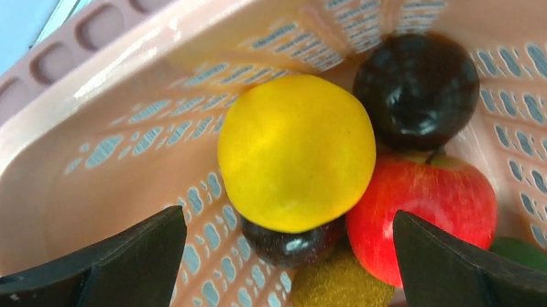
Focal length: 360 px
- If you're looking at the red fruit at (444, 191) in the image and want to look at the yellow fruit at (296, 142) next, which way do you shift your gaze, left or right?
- left
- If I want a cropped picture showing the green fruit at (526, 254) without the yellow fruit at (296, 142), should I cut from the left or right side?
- left
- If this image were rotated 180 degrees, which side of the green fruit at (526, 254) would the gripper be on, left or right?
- right
